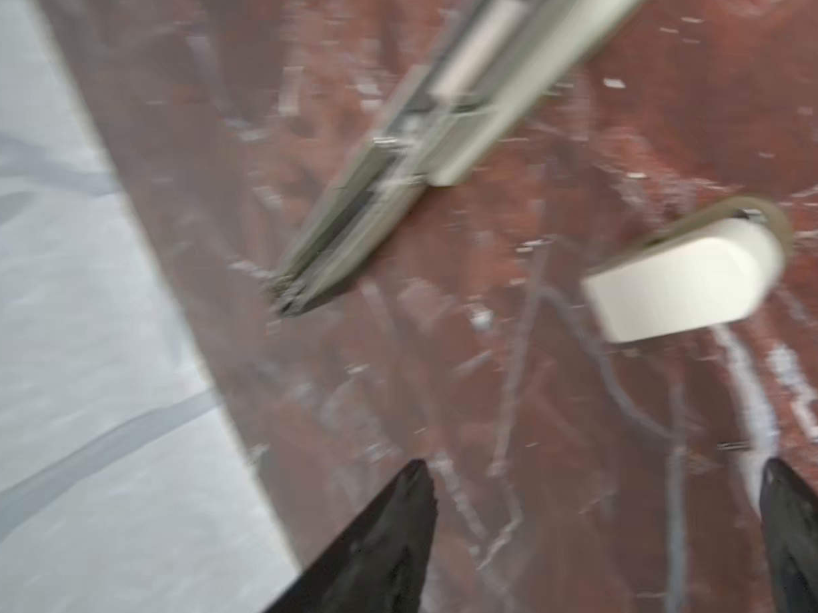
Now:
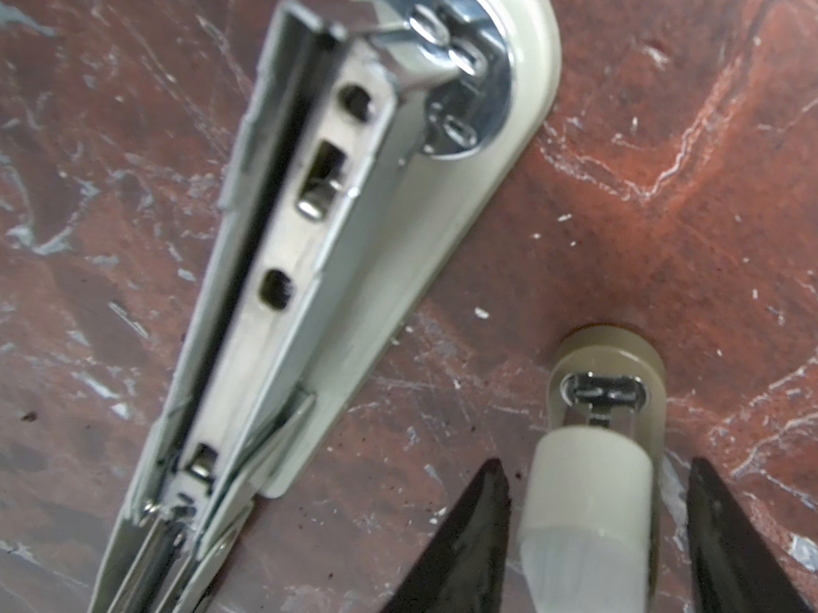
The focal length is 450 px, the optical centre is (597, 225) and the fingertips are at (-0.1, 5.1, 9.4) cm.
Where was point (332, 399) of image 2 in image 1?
[506, 110]
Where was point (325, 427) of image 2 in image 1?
[488, 141]
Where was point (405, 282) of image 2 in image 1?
[579, 35]
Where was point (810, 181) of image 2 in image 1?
out of view
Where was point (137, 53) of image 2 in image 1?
out of view
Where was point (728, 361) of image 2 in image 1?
[771, 165]
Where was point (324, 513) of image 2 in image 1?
[457, 222]
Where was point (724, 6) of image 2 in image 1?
out of view
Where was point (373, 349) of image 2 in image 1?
[541, 82]
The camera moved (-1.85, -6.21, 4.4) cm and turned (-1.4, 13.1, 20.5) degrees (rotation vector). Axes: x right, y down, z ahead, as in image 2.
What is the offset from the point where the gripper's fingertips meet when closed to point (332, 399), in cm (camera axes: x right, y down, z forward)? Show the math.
In image 1: (506, 110)
Lens distortion: small, but non-square pixels can throw off triangulation
Depth ~ 11.3 cm
Right of the camera ~ -6.7 cm
Down from the camera ~ 4.1 cm
From the fingertips = (right, down, depth) - fingertips = (-6.7, 4.1, 11.3) - (-0.1, 5.1, 9.4) = (-6.6, -1.0, 1.9) cm
Between the fingers? no
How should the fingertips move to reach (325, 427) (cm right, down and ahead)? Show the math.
In image 1: (488, 141)
Lens distortion: small, but non-square pixels can throw off triangulation
Depth ~ 11.8 cm
Right of the camera ~ -7.1 cm
Down from the camera ~ 5.0 cm
From the fingertips = (right, down, depth) - fingertips = (-7.1, 5.0, 11.8) - (-0.1, 5.1, 9.4) = (-7.0, -0.1, 2.4) cm
Between the fingers? no
